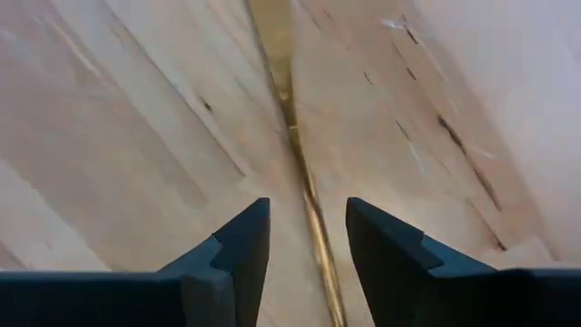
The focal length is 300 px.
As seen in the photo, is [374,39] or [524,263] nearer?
[374,39]

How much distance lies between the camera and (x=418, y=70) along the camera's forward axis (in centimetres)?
12.3

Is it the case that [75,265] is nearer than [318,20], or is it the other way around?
[318,20]

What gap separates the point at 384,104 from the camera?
0.127 meters

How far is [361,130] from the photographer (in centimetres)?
13.0

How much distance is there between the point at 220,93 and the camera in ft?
0.416

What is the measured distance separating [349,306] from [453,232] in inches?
2.50

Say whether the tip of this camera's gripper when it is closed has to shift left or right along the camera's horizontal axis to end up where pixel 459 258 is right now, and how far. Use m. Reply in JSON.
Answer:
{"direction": "right", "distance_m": 0.026}

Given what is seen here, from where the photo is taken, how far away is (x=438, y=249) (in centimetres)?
6.7

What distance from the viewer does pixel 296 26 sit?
12.0cm

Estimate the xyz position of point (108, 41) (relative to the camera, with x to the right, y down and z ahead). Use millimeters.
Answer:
(-76, -51, 122)

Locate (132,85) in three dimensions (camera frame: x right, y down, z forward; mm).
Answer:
(-68, -34, 127)

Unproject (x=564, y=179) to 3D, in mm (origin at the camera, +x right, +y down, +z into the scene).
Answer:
(125, 7, 133)

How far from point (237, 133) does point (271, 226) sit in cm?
4.7

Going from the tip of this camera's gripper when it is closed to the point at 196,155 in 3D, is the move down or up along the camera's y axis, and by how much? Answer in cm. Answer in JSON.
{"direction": "up", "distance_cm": 2.2}

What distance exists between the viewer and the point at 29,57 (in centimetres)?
12.4

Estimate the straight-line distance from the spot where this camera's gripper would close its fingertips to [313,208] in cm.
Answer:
3.0

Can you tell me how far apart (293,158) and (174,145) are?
5.4cm

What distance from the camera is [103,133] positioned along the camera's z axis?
0.132 metres

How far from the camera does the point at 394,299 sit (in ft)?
0.233

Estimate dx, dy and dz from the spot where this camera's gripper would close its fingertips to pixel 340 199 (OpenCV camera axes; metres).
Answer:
(0.013, -0.002, 0.029)

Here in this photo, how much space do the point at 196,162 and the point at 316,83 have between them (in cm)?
6.4

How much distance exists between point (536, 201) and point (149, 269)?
190 mm
